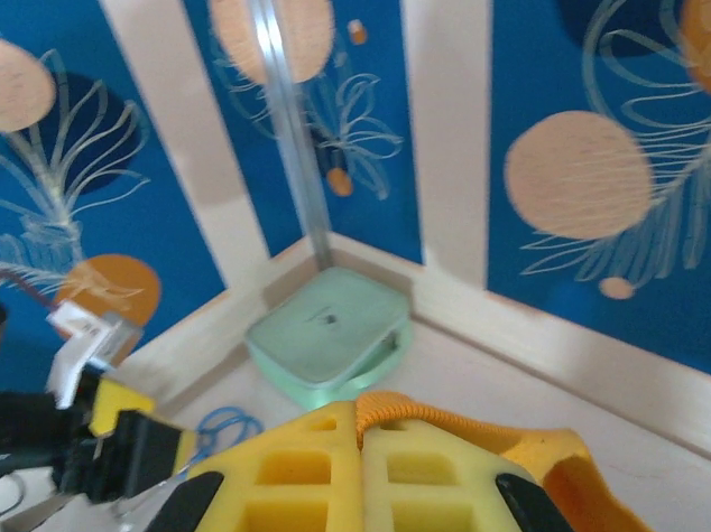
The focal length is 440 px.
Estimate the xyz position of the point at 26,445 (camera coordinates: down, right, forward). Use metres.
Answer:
(0.126, -0.231, 0.305)

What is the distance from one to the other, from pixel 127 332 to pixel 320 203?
0.611m

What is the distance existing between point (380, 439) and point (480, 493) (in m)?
0.019

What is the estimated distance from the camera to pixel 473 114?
579 millimetres

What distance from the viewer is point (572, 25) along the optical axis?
448 mm

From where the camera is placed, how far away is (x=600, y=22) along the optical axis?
1.412 feet

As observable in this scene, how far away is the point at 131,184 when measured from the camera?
0.670 meters

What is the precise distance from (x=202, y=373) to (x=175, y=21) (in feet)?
2.050

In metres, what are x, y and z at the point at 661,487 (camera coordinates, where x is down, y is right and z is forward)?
(0.290, 0.399, 0.572)

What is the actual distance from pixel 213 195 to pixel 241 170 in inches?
2.77

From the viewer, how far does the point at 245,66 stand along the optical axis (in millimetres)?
743

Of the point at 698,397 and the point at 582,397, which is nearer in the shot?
the point at 698,397

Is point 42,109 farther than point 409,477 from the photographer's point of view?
Yes

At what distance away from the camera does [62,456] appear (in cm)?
31.8

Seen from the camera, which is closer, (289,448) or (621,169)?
(289,448)

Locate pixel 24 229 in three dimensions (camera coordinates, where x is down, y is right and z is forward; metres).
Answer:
(-0.050, -0.447, 0.586)

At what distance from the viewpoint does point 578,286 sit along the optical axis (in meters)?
0.609

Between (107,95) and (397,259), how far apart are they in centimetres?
54.3

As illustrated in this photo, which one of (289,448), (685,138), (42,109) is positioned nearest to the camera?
(289,448)

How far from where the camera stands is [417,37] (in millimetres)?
574

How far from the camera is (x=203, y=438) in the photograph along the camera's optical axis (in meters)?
0.739

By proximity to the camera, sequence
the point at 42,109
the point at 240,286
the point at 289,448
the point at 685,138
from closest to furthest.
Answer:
the point at 289,448
the point at 685,138
the point at 42,109
the point at 240,286

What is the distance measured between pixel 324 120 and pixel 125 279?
0.433 m
